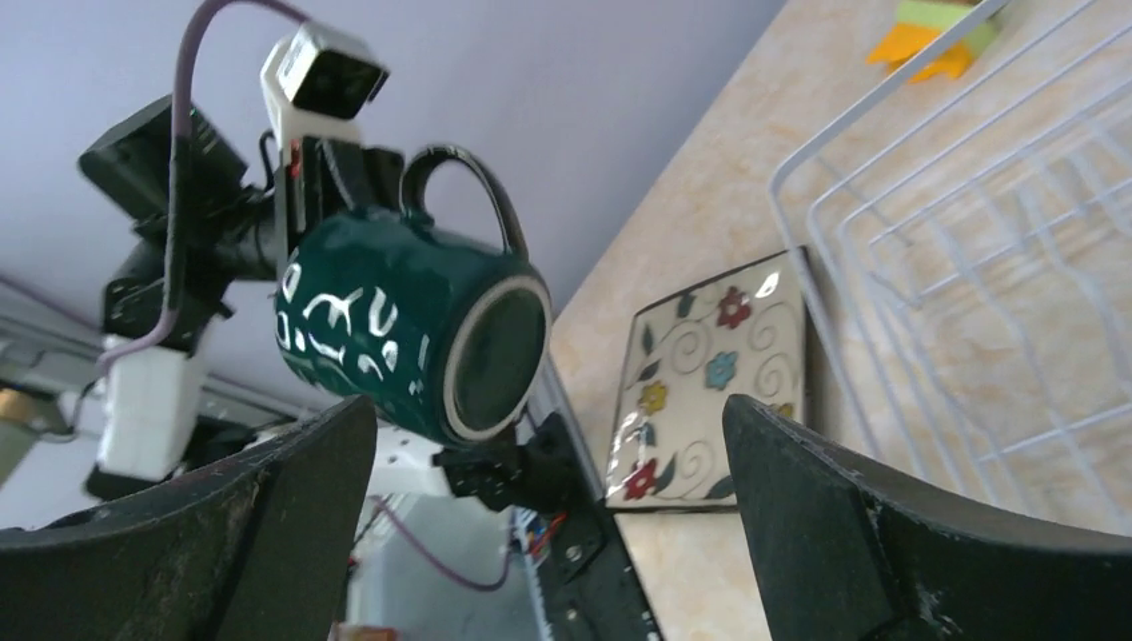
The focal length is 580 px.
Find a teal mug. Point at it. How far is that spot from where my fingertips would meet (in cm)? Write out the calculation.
Where the fingertips would meet: at (550, 404), depth: about 14.9 cm
Teal mug: at (414, 306), depth: about 20.6 cm
Forward = object depth - fingertip depth = 20.6 - 14.9 = 5.7 cm
Right of the fingertips: about -5.0 cm
Down from the fingertips: about -2.7 cm
Total distance = sqrt(forward^2 + right^2 + down^2) = sqrt(5.7^2 + (-5.0)^2 + (-2.7)^2) = 8.0 cm
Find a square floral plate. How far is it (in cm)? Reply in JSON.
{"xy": [717, 339], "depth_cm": 51.7}
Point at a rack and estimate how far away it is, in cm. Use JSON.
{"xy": [960, 183], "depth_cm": 39.9}
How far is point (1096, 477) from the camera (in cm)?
28.0
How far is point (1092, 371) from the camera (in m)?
0.298
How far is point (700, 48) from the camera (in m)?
0.725
